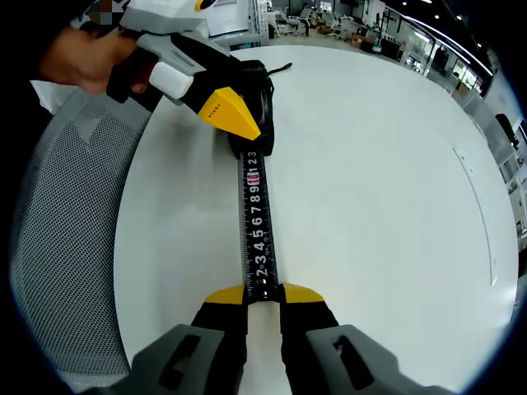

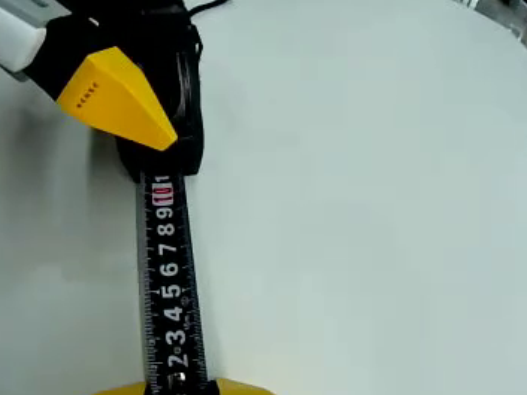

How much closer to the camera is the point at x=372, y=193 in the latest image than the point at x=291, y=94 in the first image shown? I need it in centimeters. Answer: 4.0 cm
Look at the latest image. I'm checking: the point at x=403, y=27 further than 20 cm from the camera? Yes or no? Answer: Yes
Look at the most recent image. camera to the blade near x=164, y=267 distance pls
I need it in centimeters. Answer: About 12.5 cm
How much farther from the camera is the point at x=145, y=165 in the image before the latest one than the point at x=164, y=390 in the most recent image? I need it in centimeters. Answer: 8.7 cm
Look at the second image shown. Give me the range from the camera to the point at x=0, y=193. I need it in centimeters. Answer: About 14.6 cm
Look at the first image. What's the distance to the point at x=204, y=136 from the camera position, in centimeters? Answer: About 19.4 cm
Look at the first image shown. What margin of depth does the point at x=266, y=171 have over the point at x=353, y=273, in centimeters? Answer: About 4.3 cm
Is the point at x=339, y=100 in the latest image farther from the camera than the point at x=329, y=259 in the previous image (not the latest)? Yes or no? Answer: Yes
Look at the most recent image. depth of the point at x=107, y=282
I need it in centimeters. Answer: About 13.1 cm
